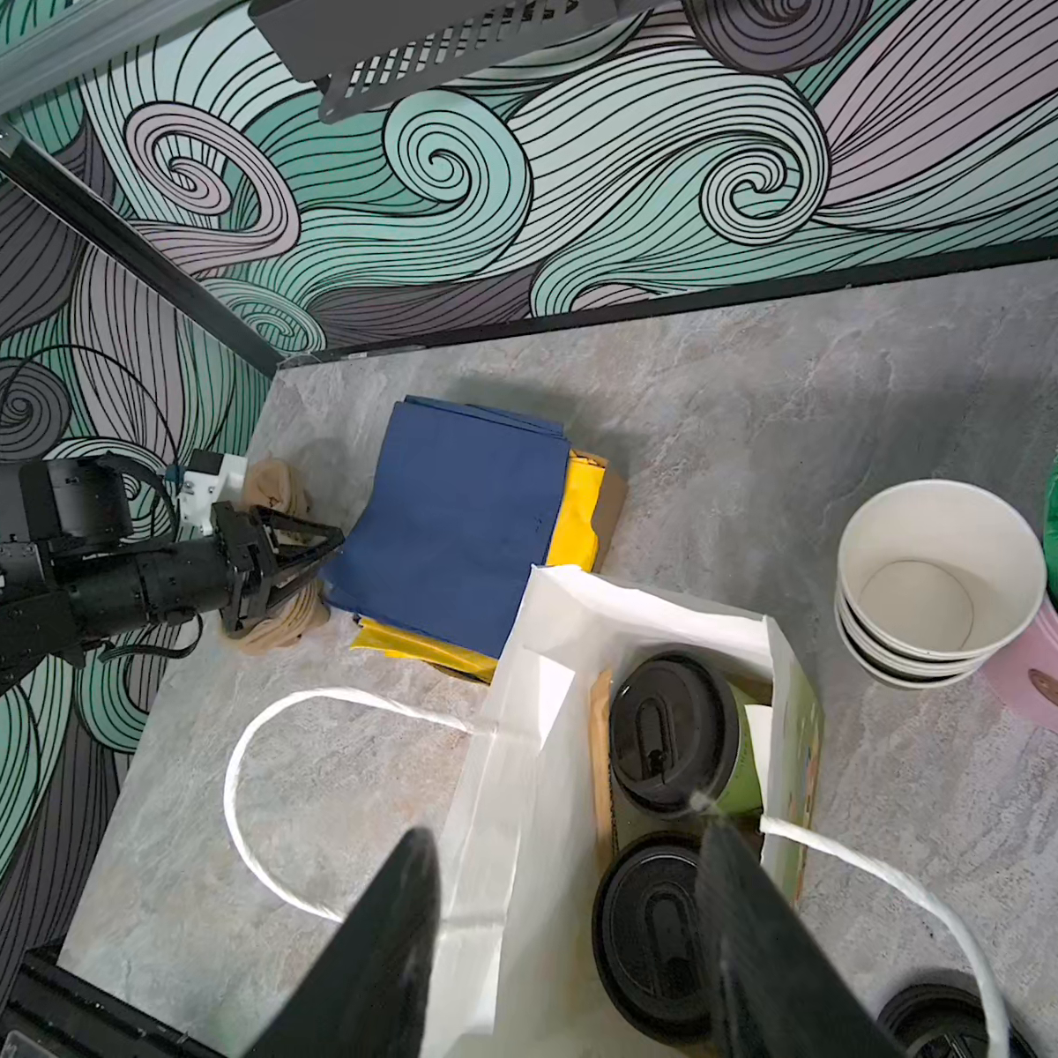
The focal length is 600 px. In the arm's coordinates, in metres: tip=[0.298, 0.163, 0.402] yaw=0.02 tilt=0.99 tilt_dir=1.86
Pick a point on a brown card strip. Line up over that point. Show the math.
Brown card strip: pixel (599, 760)
Going straight down, the gripper lands at: (768, 843)
Error right in the image ≈ -0.076 m
Error up in the image ≈ 0.042 m
Image right, in the arm's axes = (cos(yaw), sin(yaw)) = (cos(0.02), sin(0.02)) = (1.000, 0.020)
Image up, in the arm's axes = (-sin(yaw), cos(yaw)) = (-0.020, 1.000)
Move = error right * image right + error up * image up = -0.076 * (1.000, 0.020) + 0.042 * (-0.020, 1.000) = (-0.077, 0.040) m
Goal = tip + move = (0.298, 0.163) + (-0.077, 0.040) = (0.221, 0.203) m
Distance to move = sqrt((-0.077)^2 + 0.040^2) = 0.087 m
Lined up before moving (within 0.02 m)? 0.087 >= 0.02, so no
